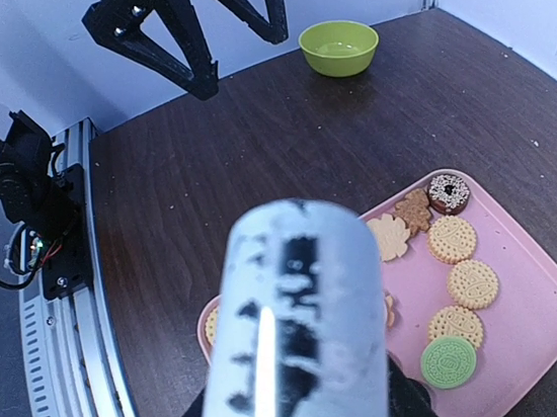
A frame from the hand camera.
<question>need to line the fingers up with the tan ridged cookie seen at x=452, y=234, which way, left or right?</question>
<answer>right</answer>
<question>What is the remaining forward travel for the fingers to reach the tan ridged cookie seen at x=452, y=234, in centimeters? No need to be exact. Don't use digits.</question>
<answer>nineteen centimetres</answer>
<question>How much does the wrist need to advance for the fingertips to be even with the pink tray seen at x=533, y=320, in centimeters? No need to be exact. Don't use digits.</question>
<answer>eleven centimetres</answer>
<question>Give the lateral move that would center the gripper on the pink tray seen at x=533, y=320. Answer in centimeters. No need to be exact. Don't use digits.</question>
<answer>twenty centimetres to the right</answer>
